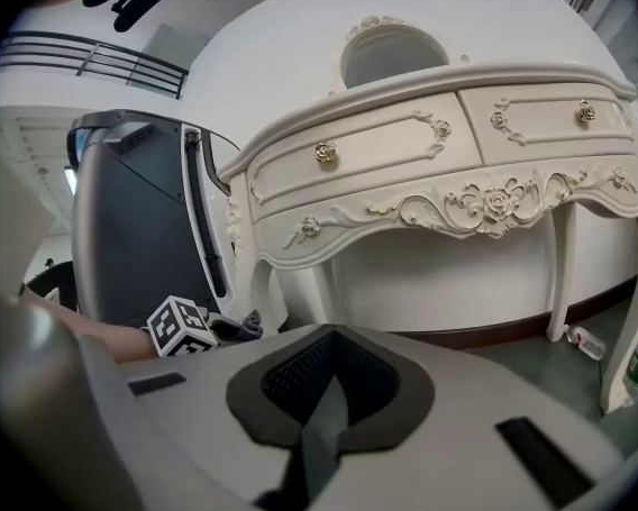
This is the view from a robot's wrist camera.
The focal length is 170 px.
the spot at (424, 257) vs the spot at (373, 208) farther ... The spot at (424, 257)
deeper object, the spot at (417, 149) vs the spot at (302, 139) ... The spot at (302, 139)
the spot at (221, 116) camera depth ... 95.0 centimetres
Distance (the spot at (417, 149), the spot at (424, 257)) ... 47.3 centimetres
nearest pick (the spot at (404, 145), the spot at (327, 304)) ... The spot at (404, 145)
